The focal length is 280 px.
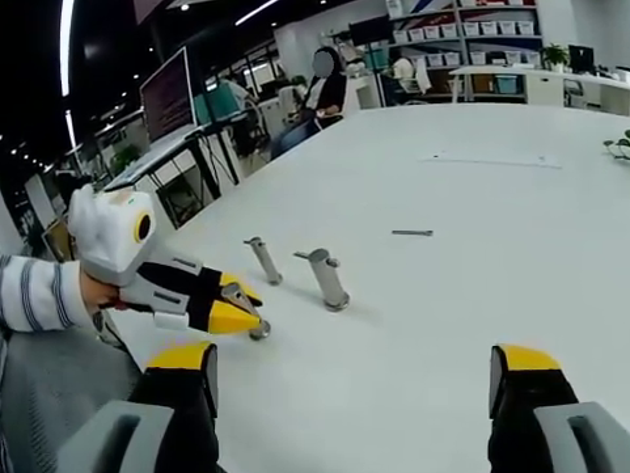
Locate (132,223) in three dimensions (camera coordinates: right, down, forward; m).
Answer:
(-0.148, -0.009, 0.190)

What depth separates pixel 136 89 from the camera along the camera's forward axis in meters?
4.17

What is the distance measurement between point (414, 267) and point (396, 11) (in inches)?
228.71

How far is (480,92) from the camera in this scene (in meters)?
3.81

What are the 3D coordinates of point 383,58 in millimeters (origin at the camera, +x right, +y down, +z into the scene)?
(957, -2634, 3410)

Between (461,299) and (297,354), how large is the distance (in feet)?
0.53

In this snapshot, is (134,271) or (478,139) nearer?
(134,271)

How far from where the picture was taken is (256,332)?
0.865 feet

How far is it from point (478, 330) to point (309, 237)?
10.20 inches

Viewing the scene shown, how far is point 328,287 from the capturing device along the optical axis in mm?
258

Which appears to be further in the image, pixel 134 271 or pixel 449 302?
pixel 449 302

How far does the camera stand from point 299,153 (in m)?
0.79

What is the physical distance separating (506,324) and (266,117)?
14.582 feet

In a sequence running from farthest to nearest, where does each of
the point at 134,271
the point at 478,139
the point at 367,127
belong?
the point at 367,127 → the point at 478,139 → the point at 134,271

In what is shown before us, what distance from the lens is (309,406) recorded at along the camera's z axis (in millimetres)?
193

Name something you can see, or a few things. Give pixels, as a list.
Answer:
- striped sleeve (13,291)

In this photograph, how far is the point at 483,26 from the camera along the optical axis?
308.9 cm

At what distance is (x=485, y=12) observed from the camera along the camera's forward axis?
2910mm
